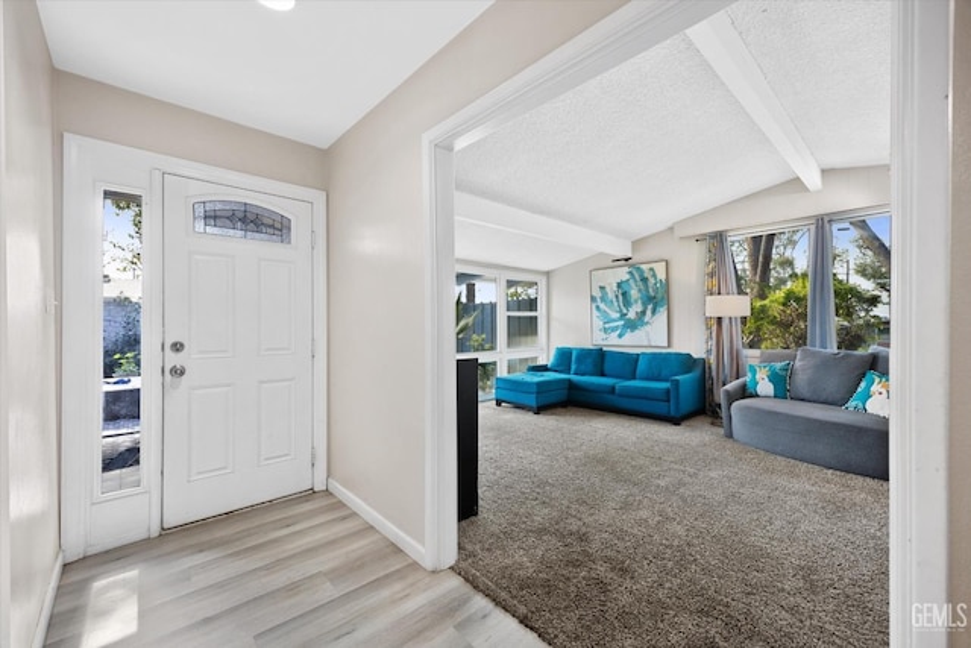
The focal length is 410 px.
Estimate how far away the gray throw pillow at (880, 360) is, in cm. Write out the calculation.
Edges: (879, 345), (879, 373)
Real span ≈ 24.1 cm
Span in the image = 373 - 345 = 28 px
Depth = focal length · real span / span in the image = 410 · 24.1 / 28 = 352.9 cm
